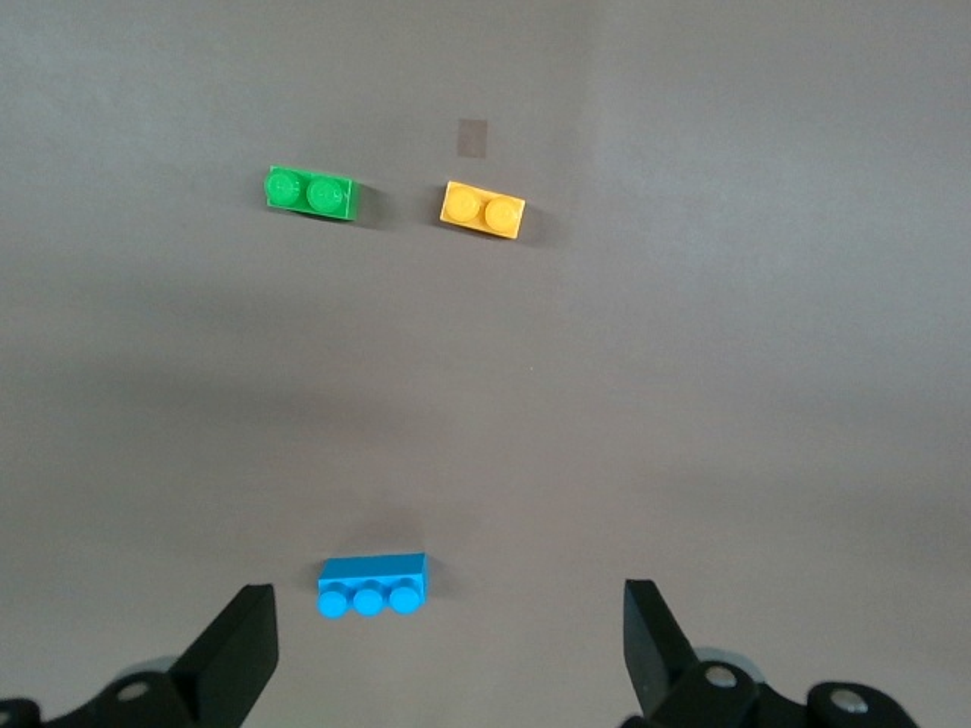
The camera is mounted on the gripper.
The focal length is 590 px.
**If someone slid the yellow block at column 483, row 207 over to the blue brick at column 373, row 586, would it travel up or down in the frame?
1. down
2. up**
1

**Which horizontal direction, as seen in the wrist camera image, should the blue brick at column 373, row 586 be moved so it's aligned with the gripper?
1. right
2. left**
1

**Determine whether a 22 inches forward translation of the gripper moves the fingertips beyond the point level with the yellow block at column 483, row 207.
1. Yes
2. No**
1

